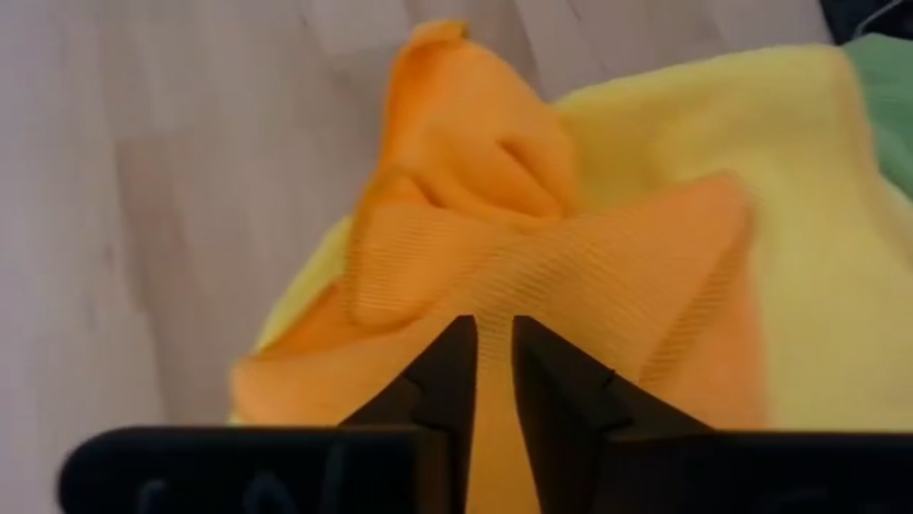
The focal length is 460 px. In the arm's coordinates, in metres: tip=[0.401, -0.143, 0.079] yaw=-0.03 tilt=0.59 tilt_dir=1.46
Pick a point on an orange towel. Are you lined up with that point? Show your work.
Orange towel: pixel (477, 244)
Where the gripper would land: (474, 356)
Error right in the picture ≈ -0.005 m
Error up in the picture ≈ 0.026 m
Picture right, in the arm's axes = (cos(yaw), sin(yaw)) = (cos(-0.03), sin(-0.03)) = (1.000, -0.030)
Picture up, in the arm's axes = (-sin(yaw), cos(yaw)) = (0.030, 1.000)
Move = error right * picture right + error up * picture up = -0.005 * (1.000, -0.030) + 0.026 * (0.030, 1.000) = (-0.004, 0.026) m
Goal = tip + move = (0.401, -0.143) + (-0.004, 0.026) = (0.397, -0.117) m
Length of the move = sqrt((-0.004)^2 + 0.026^2) = 0.026 m
Lined up (within 0.02 m)? 0.026 >= 0.02, so no
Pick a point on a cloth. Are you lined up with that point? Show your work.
Cloth: pixel (879, 54)
Where the gripper would land: (474, 356)
Error right in the picture ≈ 0.156 m
Error up in the picture ≈ 0.114 m
Picture right, in the arm's axes = (cos(yaw), sin(yaw)) = (cos(-0.03), sin(-0.03)) = (1.000, -0.030)
Picture up, in the arm's axes = (-sin(yaw), cos(yaw)) = (0.030, 1.000)
Move = error right * picture right + error up * picture up = 0.156 * (1.000, -0.030) + 0.114 * (0.030, 1.000) = (0.159, 0.109) m
Goal = tip + move = (0.401, -0.143) + (0.159, 0.109) = (0.560, -0.034) m
Length of the move = sqrt(0.159^2 + 0.109^2) = 0.193 m
Lined up (within 0.02 m)? 0.193 >= 0.02, so no
